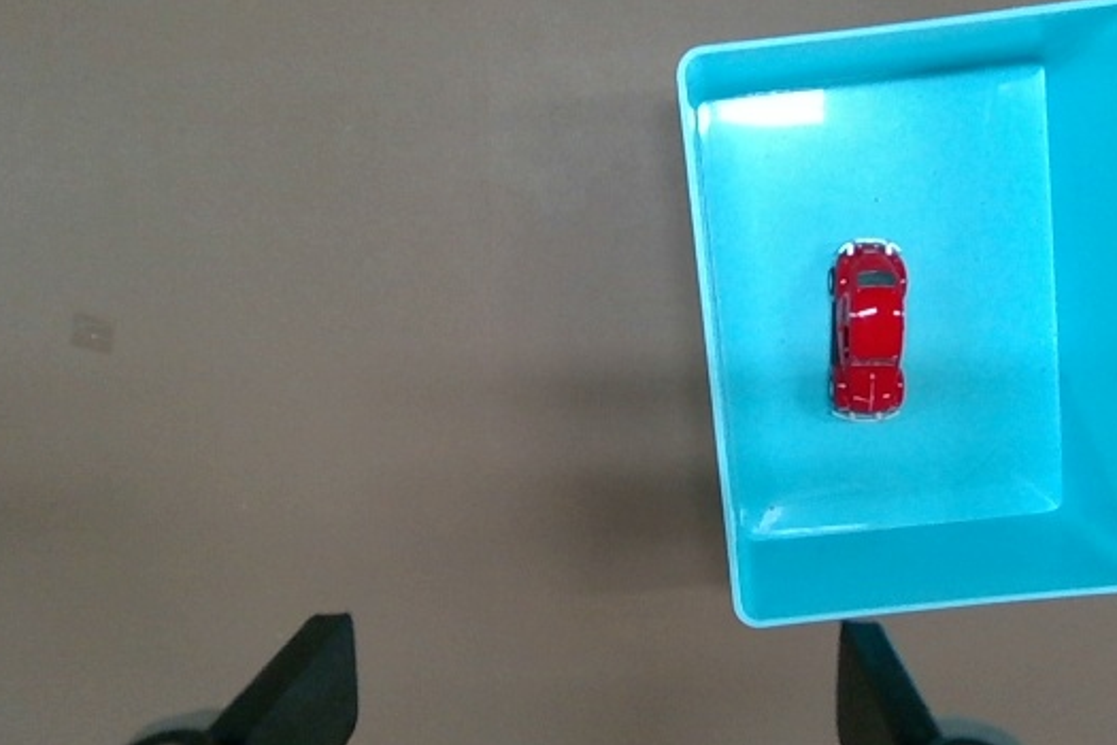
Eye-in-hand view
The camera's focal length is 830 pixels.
Query: Determine the physical width of the beetle toy. Use cm.
Result: 4.4 cm.
Query: What distance separates the blue box from the camera? Use cm.
Result: 47.7 cm.
Query: I'm curious how long the beetle toy is. Use cm.
Result: 11.1 cm.
